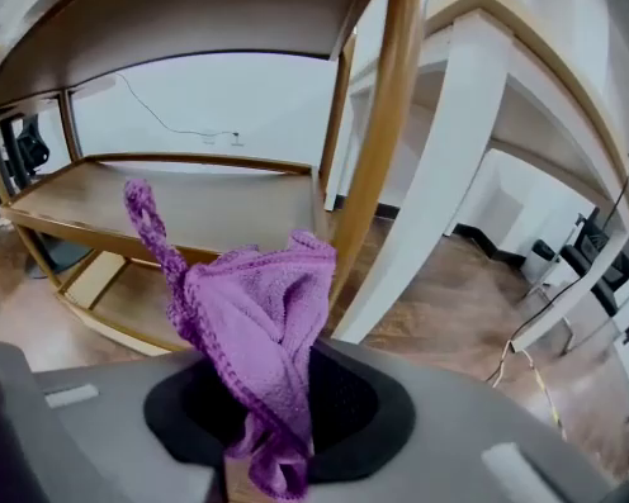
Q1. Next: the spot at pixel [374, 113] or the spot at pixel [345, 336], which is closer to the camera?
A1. the spot at pixel [374, 113]

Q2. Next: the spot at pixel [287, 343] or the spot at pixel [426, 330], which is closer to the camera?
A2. the spot at pixel [287, 343]

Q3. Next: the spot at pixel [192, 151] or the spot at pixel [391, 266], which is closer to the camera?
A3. the spot at pixel [391, 266]

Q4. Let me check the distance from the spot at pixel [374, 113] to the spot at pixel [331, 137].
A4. 8.9 inches

